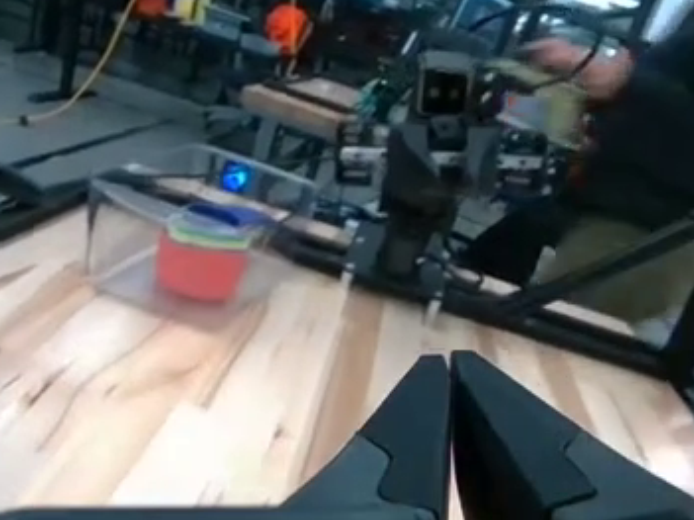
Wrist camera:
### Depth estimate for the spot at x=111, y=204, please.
54.5 centimetres.

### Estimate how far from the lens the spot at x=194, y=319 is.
57.8 centimetres.

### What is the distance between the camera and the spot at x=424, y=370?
9.7 centimetres.

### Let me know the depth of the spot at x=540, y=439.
7.1 centimetres.

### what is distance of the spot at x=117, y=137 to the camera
386.4 centimetres.

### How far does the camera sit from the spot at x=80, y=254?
63.4 centimetres.

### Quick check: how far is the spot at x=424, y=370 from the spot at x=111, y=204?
49.7 centimetres.

